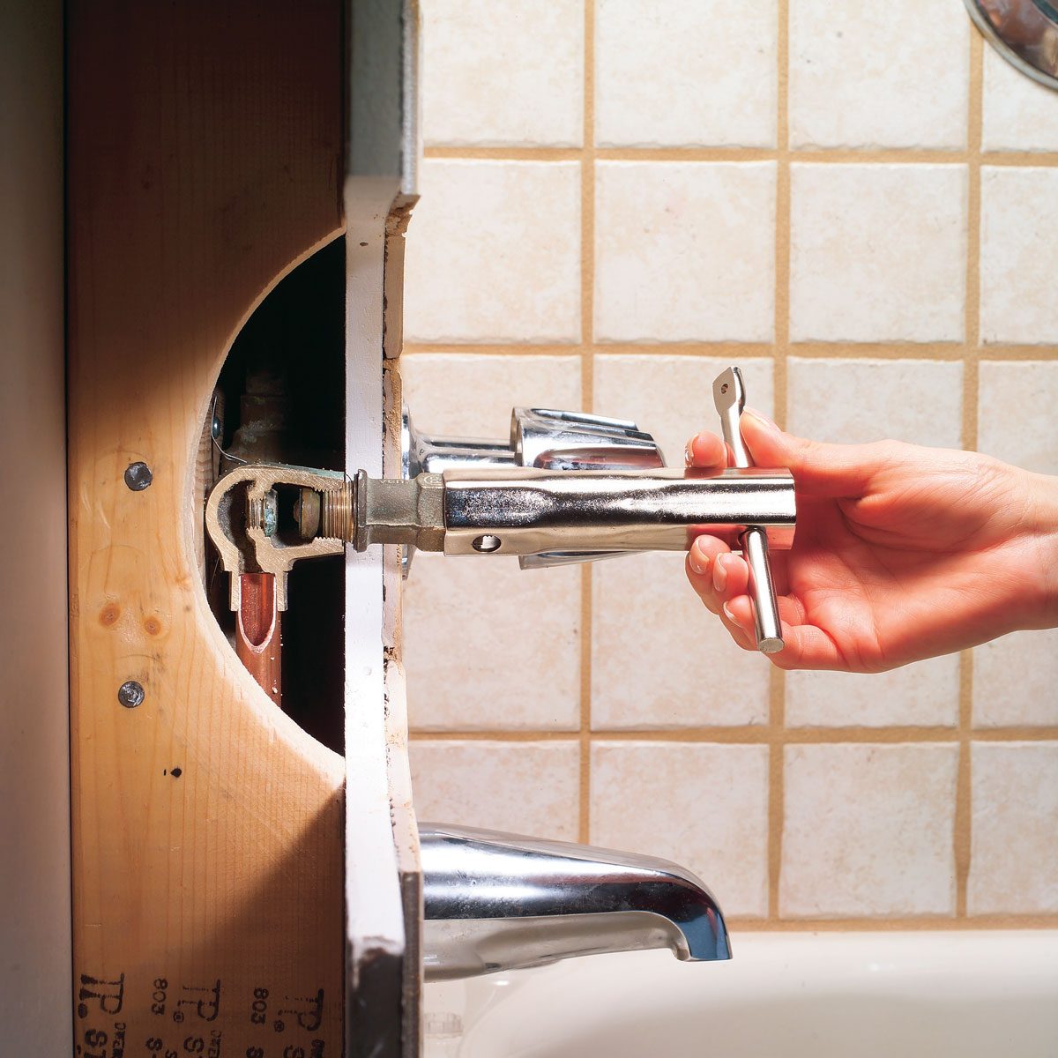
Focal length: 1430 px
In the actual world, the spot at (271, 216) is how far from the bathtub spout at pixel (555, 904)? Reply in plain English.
Straight-line distance, the spot at (271, 216) to the bathtub spout at pixel (555, 904): 286 mm.
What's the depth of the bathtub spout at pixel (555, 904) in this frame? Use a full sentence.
The range from the camera to the bathtub spout at pixel (555, 904) is 570 mm.
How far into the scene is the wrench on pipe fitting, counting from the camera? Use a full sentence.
Relative to the camera, the wrench on pipe fitting sits at a depth of 540 mm.
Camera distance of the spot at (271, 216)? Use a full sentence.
In camera coordinates, the spot at (271, 216) has a depth of 501 mm.
